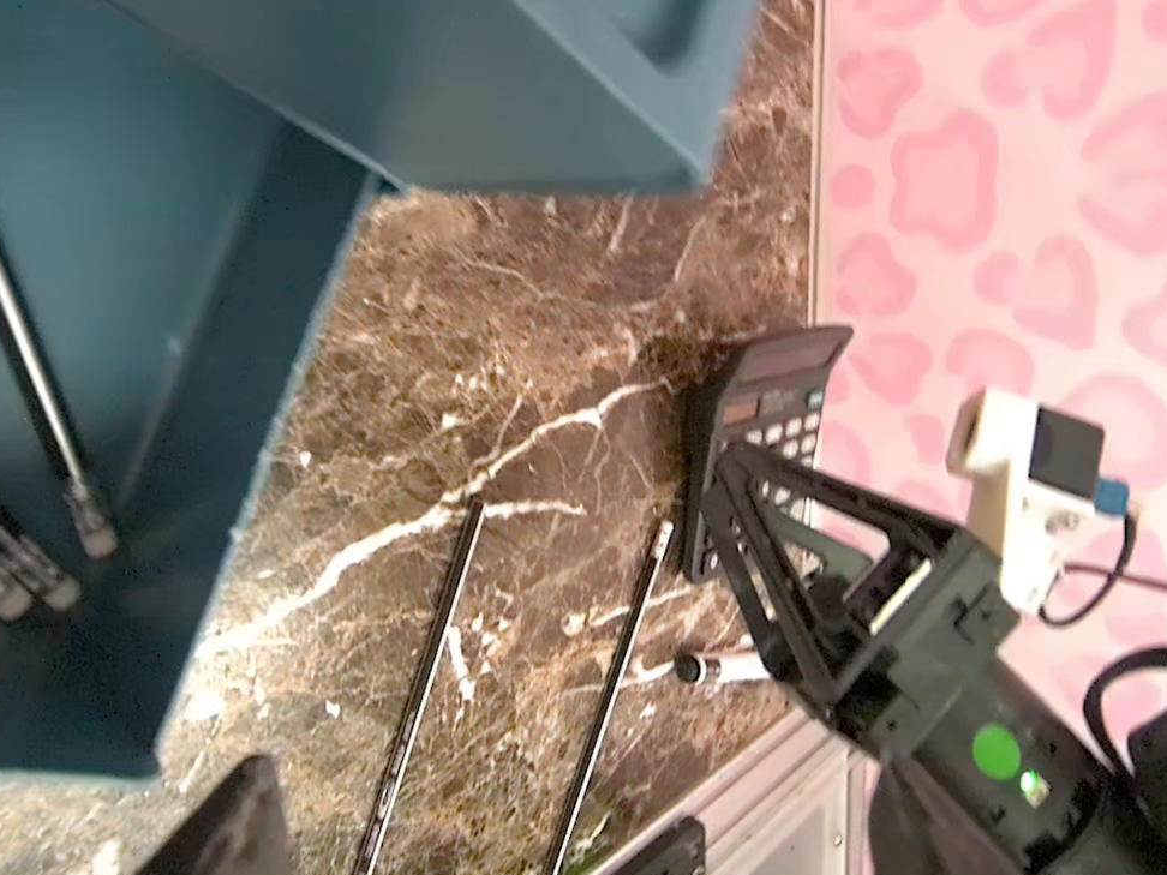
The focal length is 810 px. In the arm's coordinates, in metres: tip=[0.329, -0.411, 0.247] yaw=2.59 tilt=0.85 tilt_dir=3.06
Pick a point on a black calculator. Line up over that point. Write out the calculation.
Black calculator: at (759, 402)
Spot straight below the gripper: (226, 565)
Gap right in the image ≈ 0.341 m
Gap up in the image ≈ -0.027 m, after correcting for the viewing angle (in raw pixels, the point is above the landing spot)
Image right, in the arm's axes = (cos(yaw), sin(yaw)) = (cos(2.59), sin(2.59)) = (-0.852, 0.524)
Image up, in the arm's axes = (-sin(yaw), cos(yaw)) = (-0.524, -0.852)
Move = gap right × image right + gap up × image up = 0.341 × (-0.852, 0.524) + (-0.027) × (-0.524, -0.852) = (-0.276, 0.202) m
Goal = tip + move = (0.329, -0.411) + (-0.276, 0.202) = (0.053, -0.209) m
Length of the move = √((-0.276)² + 0.202²) = 0.342 m
Lined up already (within 0.02 m)? 0.342 ≥ 0.02, so no
